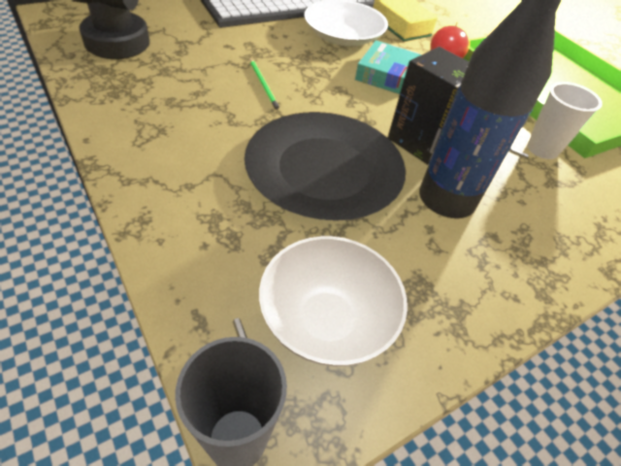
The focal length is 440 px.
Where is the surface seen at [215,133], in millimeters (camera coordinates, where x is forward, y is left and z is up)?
(605, 130, 136)

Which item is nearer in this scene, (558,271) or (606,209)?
(558,271)

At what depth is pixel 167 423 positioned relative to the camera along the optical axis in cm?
101.5

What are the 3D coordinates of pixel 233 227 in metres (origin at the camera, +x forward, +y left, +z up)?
(0.501, 0.088, 0.006)

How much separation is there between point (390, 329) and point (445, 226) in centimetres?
18.5

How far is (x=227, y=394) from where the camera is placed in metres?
0.34

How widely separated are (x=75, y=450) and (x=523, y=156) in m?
1.06

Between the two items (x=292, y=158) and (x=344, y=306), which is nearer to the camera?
(x=344, y=306)

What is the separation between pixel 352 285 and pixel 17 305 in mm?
1091

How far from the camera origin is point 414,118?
1.908ft

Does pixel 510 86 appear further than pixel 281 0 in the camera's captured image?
No

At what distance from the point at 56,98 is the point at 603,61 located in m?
0.91

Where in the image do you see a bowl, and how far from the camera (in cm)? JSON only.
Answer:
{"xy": [345, 22], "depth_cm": 84.6}

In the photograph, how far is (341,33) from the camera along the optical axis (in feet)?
2.69

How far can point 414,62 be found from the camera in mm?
541

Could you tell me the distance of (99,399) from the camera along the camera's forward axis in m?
1.03

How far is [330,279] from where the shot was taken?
459mm

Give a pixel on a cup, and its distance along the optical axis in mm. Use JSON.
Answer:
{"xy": [232, 399], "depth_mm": 352}

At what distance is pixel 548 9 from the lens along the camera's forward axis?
37.4 centimetres

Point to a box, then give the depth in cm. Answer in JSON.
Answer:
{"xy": [384, 66], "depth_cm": 70.6}
